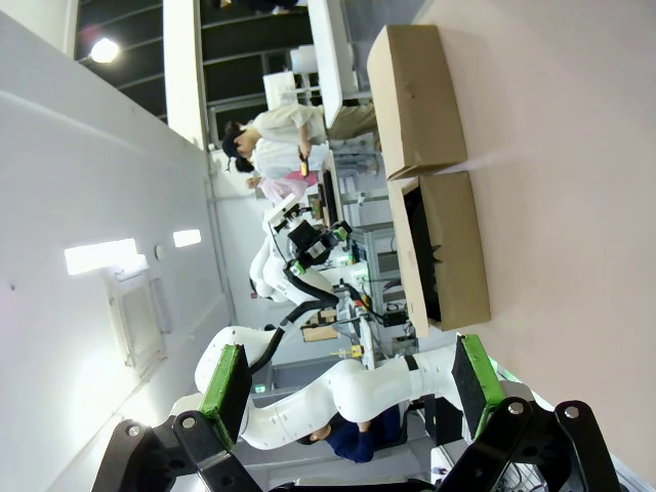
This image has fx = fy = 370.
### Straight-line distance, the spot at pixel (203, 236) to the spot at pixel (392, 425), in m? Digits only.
3.58

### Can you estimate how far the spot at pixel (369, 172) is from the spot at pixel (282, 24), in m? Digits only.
3.40

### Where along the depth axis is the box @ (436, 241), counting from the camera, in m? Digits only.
0.56

